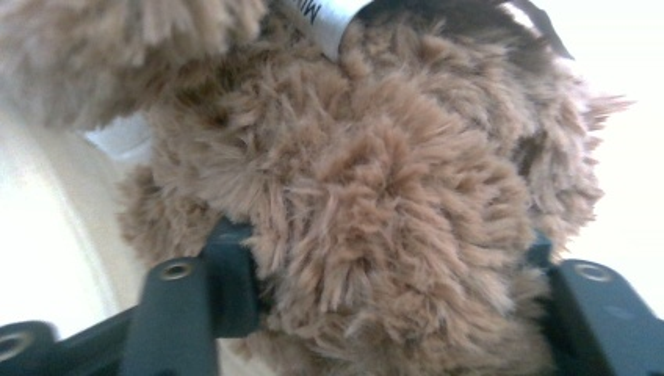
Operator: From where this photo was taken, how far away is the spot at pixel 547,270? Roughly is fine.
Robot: Looks like 7 centimetres.
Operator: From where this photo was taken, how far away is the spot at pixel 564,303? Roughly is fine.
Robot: Looks like 6 centimetres.
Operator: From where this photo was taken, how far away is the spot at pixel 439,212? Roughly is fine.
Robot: Looks like 7 centimetres.
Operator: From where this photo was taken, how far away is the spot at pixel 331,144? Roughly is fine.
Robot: Looks like 8 centimetres.
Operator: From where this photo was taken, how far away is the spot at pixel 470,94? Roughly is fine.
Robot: Looks like 8 centimetres.
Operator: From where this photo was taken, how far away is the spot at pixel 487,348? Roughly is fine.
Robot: Looks like 7 centimetres.
